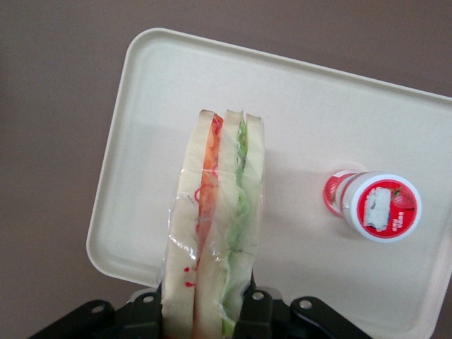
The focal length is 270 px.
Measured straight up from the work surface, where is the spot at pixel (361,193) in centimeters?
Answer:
8.4 cm
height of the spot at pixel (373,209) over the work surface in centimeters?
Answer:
8.5 cm
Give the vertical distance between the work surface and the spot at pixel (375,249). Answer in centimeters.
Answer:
0.0 cm
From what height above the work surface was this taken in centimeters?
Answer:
29.2 cm
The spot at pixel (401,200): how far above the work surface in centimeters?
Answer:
8.5 cm
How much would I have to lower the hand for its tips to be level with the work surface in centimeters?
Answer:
13.3 cm
